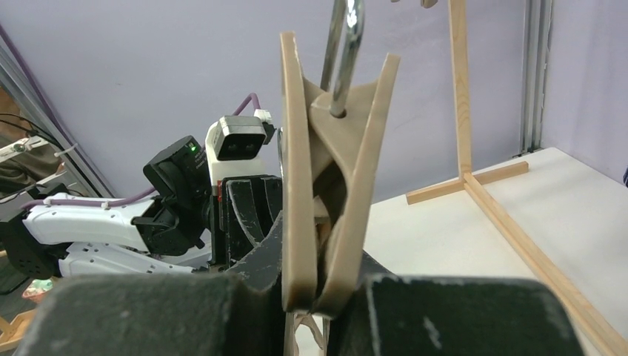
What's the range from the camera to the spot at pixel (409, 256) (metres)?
0.615
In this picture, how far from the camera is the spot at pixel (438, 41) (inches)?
26.3
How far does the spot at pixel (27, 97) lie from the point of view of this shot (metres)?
0.612
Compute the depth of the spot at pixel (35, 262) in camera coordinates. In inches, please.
18.2
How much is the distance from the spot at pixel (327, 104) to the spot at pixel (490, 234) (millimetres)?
616
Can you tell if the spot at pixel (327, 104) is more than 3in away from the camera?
Yes.
